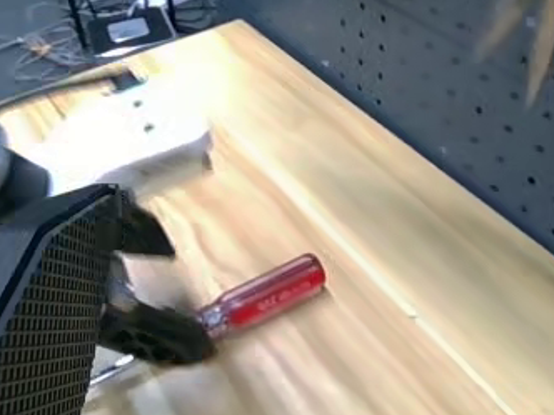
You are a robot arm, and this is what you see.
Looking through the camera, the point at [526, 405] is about 33 cm away.
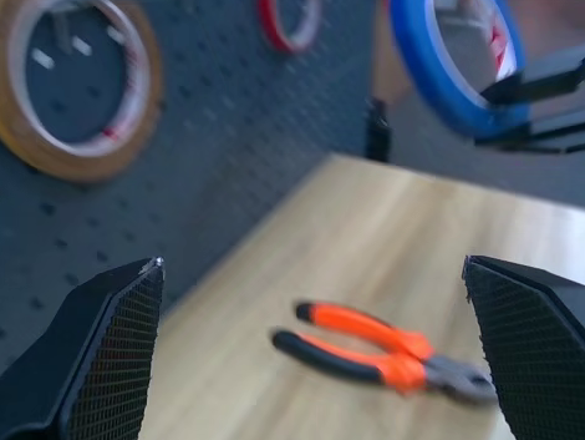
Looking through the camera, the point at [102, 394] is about 7 cm away.
